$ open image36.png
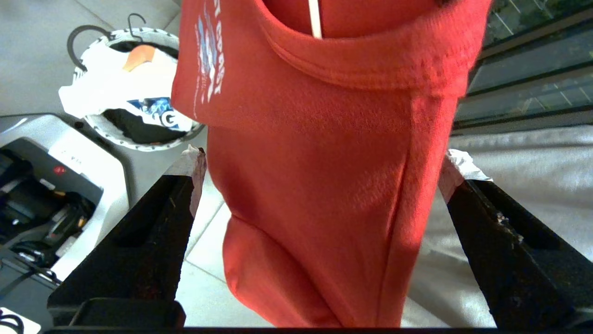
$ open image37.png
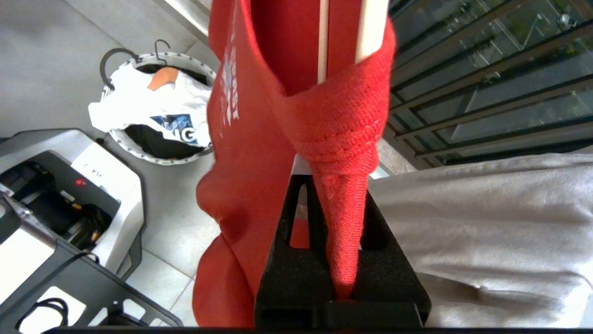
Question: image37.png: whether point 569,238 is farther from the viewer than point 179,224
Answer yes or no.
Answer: No.

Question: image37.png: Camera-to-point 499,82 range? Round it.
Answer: 85 cm.

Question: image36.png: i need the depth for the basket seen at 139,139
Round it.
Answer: 93 cm.

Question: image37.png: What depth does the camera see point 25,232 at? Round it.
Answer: 39 cm.

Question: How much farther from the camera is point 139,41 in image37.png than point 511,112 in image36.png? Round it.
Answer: 39 cm.

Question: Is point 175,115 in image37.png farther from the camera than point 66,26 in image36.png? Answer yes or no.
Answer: No.

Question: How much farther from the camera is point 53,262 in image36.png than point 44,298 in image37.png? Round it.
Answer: 54 cm.

